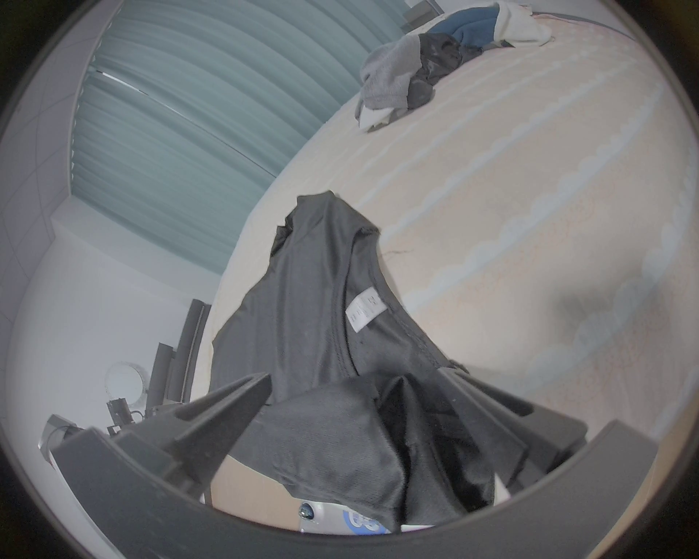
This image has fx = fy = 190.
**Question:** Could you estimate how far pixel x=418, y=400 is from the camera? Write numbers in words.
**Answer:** Nine centimetres

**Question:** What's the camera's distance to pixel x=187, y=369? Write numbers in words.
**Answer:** One hundred forty-eight centimetres

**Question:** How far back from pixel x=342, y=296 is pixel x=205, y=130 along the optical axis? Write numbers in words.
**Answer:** Eighty-seven centimetres

